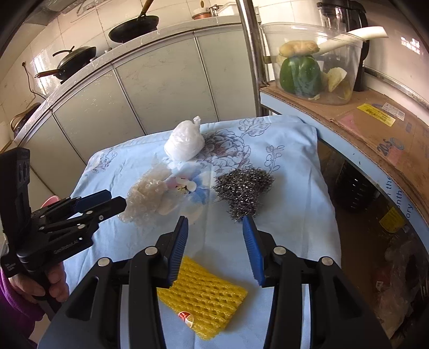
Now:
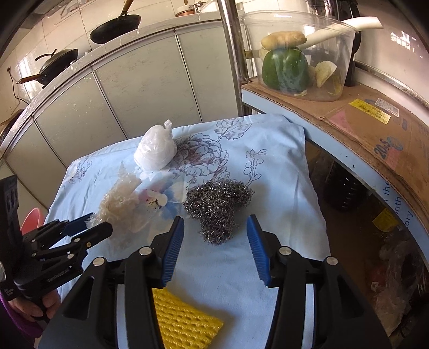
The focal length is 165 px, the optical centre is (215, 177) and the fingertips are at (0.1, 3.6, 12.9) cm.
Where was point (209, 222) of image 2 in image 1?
[239, 200]
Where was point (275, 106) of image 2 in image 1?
[291, 108]
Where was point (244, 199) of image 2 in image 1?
[266, 184]
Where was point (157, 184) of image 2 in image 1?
[185, 173]
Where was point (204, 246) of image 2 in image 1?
[231, 224]
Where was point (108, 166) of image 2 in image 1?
[135, 157]
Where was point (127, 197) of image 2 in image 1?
[155, 181]
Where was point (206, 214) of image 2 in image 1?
[237, 193]
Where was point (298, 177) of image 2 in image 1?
[311, 168]
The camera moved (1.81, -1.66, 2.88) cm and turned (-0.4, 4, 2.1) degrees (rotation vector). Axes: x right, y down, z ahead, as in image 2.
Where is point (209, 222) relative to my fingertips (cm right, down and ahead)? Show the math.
In image 1: (239, 200)
Lens distortion: small
With the camera's turn undone = (239, 200) rotated by (0.4, -4, -2.1) degrees = (228, 198)
Parallax in y = 198 - 222 = -24 px
Pixels from centre = 198 - 177 = 21 px
Depth = (focal length · move down - pixels from centre · move ahead) / parallax = (165 · (-1.66) - 21 · 2.88) / (-24) = (-273.9 - 60.48) / (-24) = -334.38 / (-24) = 13.9 cm
Right of the camera = (x - centre x) · depth / focal length = (209 - 215) · 13.9 / 165 = -0.5 cm
Down from the camera = (y - centre y) · depth / focal length = (222 - 177) · 13.9 / 165 = 3.8 cm
Offset = (right, down, depth) - fingertips = (-0.5, 3.8, 13.9) - (0.1, 3.6, 12.9) = (-0.6, 0.2, 1.0) cm
Is that point where the fingertips would close? maybe
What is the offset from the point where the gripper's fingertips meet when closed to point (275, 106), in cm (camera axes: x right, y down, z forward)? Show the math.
In image 1: (291, 108)
Lens distortion: too large to triangulate
Depth ≈ 26.6 cm
Right of the camera ≈ 10.9 cm
Down from the camera ≈ -12.8 cm
Offset = (right, down, depth) - fingertips = (10.9, -12.8, 26.6) - (0.1, 3.6, 12.9) = (10.8, -16.4, 13.7) cm
Is that point where the fingertips would close? no
